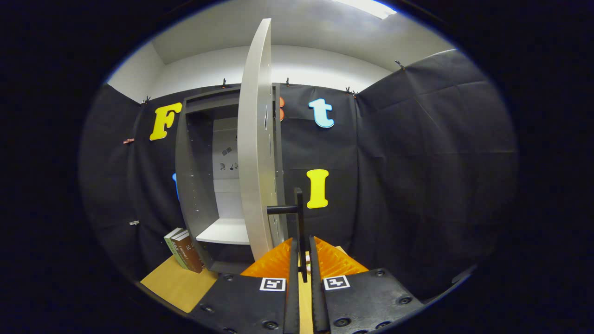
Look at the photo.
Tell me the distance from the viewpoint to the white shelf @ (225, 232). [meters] 0.525 m
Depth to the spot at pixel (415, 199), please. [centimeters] 65.1 cm
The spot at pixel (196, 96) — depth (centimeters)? 40.3 cm
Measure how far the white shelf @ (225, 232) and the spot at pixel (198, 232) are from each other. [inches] 4.6 in
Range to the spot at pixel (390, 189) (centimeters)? 85.7 cm
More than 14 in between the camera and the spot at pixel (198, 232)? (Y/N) Y
